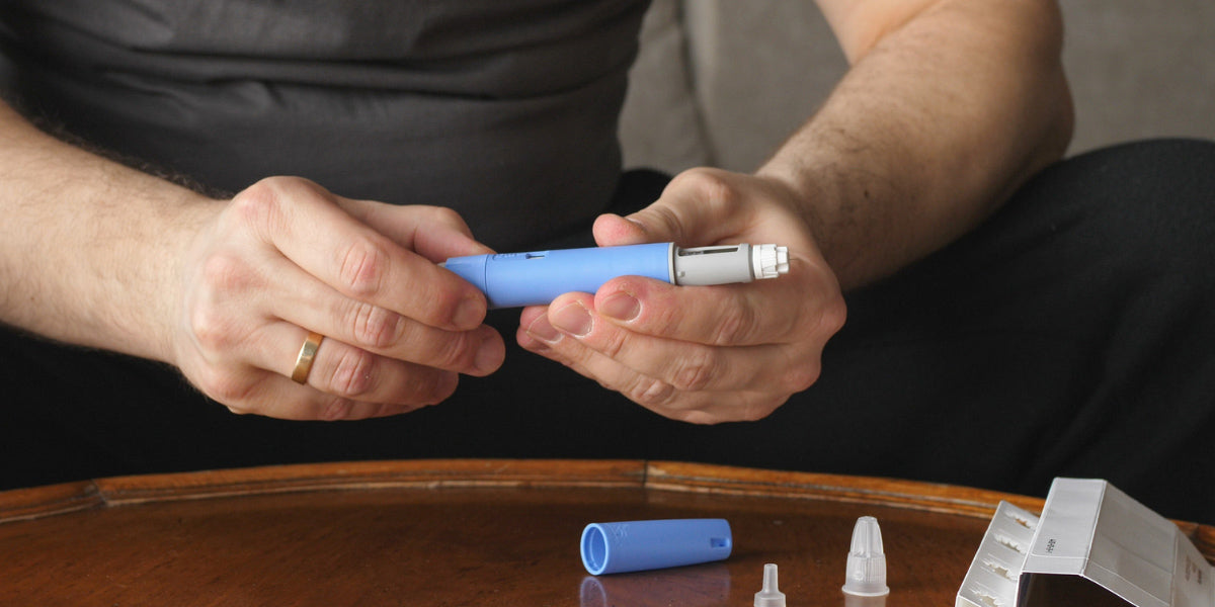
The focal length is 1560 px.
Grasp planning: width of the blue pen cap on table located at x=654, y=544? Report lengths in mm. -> 18 mm
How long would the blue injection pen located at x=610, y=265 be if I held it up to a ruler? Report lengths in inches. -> 5.2 in
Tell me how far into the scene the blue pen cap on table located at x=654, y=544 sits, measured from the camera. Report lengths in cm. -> 57.8 cm
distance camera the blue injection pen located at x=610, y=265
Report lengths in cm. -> 59.8 cm
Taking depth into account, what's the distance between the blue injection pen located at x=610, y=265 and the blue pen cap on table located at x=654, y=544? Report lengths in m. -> 0.107 m
